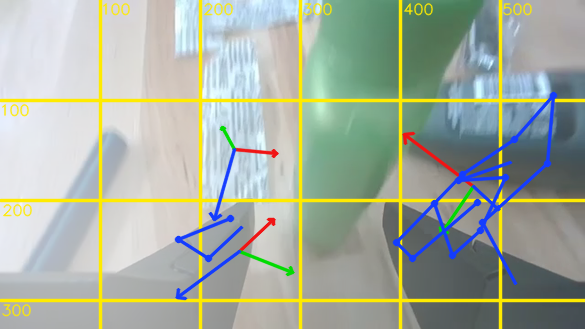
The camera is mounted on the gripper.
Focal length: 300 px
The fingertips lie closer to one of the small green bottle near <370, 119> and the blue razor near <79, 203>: the small green bottle.
